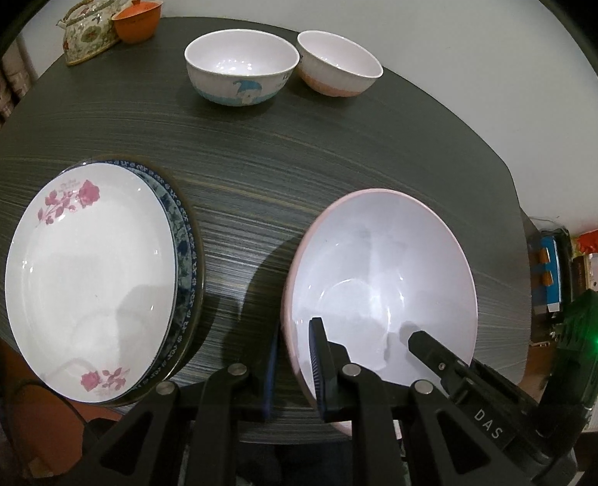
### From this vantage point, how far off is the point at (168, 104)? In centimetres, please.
19.4 cm

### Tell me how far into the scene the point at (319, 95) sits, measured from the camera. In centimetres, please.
25.4 cm

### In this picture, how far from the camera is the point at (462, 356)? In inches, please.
5.1 in

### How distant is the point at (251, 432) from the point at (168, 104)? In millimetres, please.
320 mm

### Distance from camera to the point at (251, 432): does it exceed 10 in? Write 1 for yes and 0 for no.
0

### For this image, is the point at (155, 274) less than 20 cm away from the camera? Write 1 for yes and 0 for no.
1

